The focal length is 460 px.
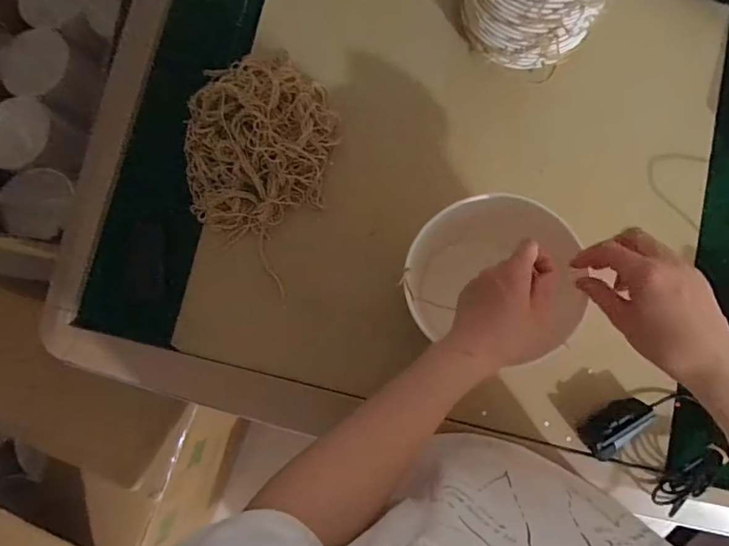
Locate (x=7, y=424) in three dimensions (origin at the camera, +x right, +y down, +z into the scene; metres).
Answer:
(-0.755, 0.321, 0.960)

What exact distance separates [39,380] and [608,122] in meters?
1.246

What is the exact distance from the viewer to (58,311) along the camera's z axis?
57.5cm

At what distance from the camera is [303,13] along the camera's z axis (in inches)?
24.36

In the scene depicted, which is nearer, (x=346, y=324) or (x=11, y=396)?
(x=346, y=324)

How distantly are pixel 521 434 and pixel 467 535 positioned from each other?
0.291 m

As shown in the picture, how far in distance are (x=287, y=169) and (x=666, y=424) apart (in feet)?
1.739

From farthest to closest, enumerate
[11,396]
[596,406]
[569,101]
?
[11,396] → [569,101] → [596,406]

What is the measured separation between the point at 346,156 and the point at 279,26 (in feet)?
0.688

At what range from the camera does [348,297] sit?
0.573 m

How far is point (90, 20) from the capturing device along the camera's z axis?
3.353ft

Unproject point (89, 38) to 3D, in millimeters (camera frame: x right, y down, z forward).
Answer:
(-619, -529, 1028)

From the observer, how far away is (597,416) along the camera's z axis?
20.55 inches

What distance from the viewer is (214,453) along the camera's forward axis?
1024mm

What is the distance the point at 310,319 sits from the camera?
56.9 centimetres

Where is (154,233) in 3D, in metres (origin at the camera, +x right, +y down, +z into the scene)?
(-0.293, -0.055, 0.635)

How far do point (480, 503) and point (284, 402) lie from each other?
27.9 cm

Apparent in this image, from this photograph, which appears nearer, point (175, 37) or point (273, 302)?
point (273, 302)

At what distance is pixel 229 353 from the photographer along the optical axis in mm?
557

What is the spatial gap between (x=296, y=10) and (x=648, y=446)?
696 millimetres

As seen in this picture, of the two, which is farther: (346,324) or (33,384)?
(33,384)

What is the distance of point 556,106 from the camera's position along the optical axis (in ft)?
1.918

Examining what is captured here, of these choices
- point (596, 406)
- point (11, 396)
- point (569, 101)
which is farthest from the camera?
point (11, 396)
